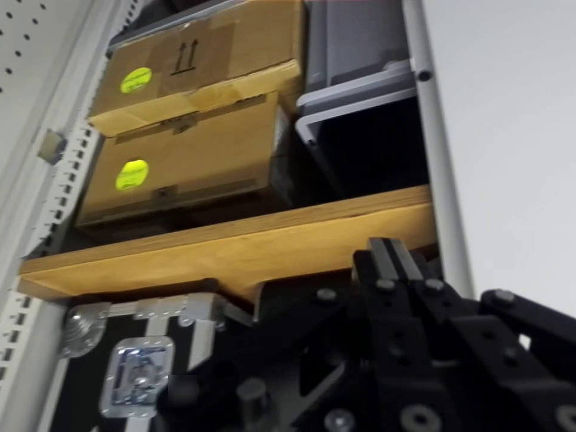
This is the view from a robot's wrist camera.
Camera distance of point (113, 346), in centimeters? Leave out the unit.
61.5
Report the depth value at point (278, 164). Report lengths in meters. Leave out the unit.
0.640
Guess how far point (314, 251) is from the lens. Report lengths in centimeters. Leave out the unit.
53.9
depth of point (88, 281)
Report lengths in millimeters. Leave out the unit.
640
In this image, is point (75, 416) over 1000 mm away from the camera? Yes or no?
No.
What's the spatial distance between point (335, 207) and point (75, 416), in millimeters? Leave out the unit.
466
